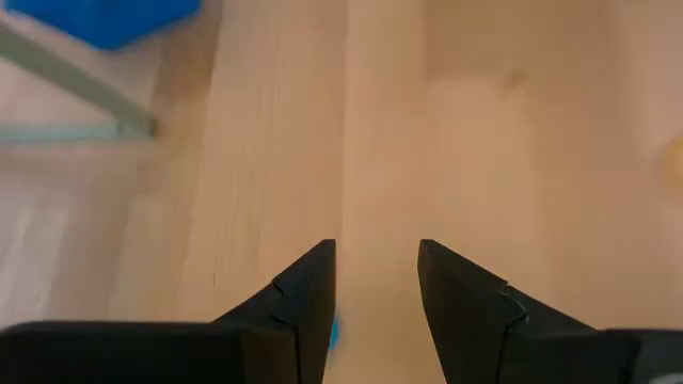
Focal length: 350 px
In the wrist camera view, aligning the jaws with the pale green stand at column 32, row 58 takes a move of 0.156 m to the left and 0.061 m up.
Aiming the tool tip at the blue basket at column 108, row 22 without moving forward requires 0.179 m to the left and 0.088 m up.
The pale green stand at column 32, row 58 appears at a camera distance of 0.160 m.
